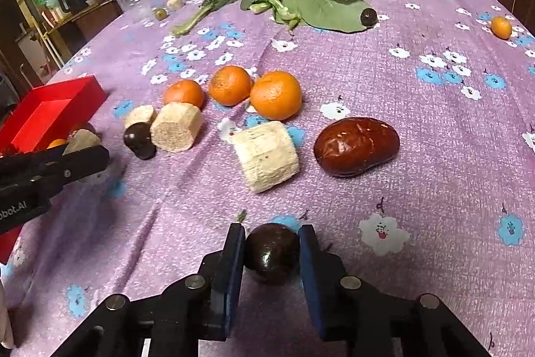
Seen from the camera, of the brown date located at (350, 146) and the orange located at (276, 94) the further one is the orange.
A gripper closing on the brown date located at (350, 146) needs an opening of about 3.1 cm.
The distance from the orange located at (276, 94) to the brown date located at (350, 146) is 6.3 cm.
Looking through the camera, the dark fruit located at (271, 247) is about 10.8 cm away.
